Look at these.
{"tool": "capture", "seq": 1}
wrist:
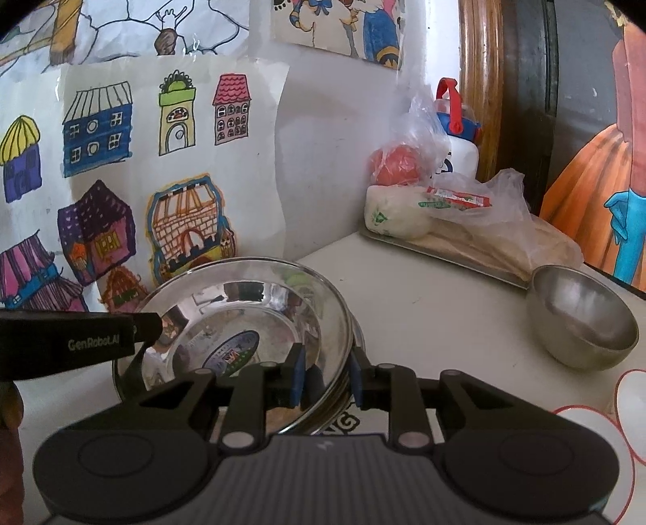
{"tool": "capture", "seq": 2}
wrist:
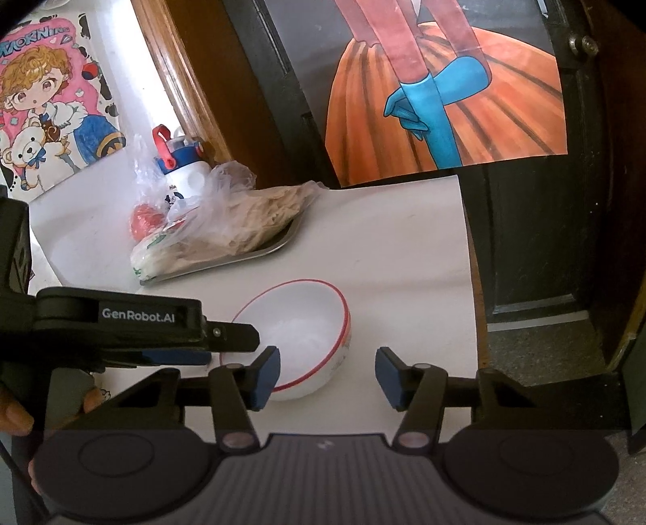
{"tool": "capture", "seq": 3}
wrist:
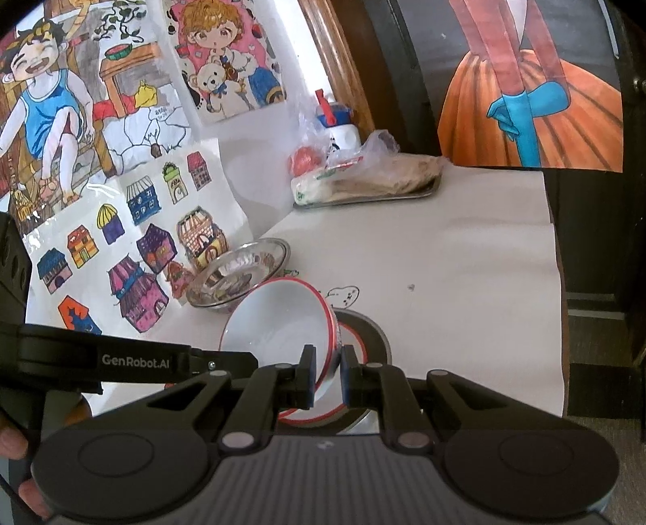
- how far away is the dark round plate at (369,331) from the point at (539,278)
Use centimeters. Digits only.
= 20.4
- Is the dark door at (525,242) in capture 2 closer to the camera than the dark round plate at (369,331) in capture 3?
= No.
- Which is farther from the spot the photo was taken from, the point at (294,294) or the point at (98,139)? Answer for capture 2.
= point at (98,139)
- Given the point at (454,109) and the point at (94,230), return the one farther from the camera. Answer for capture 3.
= point at (454,109)
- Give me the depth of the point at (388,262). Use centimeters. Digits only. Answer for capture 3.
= 37.2
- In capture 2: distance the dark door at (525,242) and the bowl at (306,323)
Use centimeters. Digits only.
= 77.2
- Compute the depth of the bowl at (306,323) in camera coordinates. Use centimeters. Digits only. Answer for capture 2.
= 18.7
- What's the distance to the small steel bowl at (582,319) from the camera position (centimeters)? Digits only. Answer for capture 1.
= 20.5
